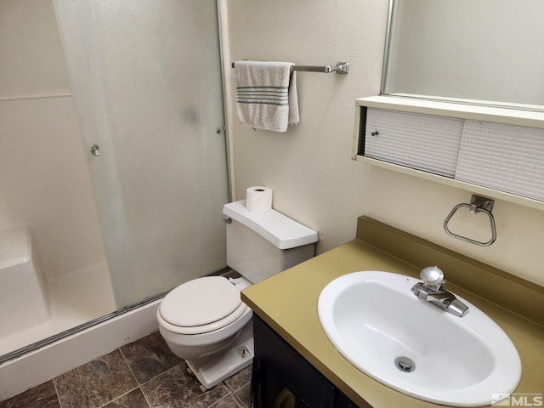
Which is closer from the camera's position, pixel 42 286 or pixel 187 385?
pixel 187 385

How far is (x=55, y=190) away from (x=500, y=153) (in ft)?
7.73

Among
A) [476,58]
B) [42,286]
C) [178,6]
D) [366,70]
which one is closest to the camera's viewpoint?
[476,58]

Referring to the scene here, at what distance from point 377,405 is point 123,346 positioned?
5.21 feet

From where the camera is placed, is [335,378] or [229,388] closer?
[335,378]

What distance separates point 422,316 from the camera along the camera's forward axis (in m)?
1.04

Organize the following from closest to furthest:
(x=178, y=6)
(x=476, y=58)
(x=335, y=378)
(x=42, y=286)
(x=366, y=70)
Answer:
(x=335, y=378)
(x=476, y=58)
(x=366, y=70)
(x=178, y=6)
(x=42, y=286)

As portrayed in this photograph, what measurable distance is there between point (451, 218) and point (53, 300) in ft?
7.17

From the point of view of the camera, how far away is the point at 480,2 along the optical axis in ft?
3.14

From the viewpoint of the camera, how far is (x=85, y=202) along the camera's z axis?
7.68 feet

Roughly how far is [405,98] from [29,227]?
2236 millimetres

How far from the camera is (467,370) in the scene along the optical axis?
93cm

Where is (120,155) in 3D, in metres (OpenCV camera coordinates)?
(-0.71, -0.22, 1.65)

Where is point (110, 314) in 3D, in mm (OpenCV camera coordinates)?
(-853, 588, 1867)

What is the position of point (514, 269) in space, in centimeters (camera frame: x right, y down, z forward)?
(68, 19, 99)

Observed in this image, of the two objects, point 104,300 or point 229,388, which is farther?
point 104,300

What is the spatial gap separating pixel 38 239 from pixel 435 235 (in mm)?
2281

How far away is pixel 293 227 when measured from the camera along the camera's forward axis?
1595 millimetres

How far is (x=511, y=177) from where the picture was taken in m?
0.85

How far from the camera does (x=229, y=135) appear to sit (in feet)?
6.42

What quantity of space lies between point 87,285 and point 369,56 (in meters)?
2.13

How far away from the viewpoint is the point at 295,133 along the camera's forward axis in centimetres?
153

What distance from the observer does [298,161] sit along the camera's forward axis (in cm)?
156
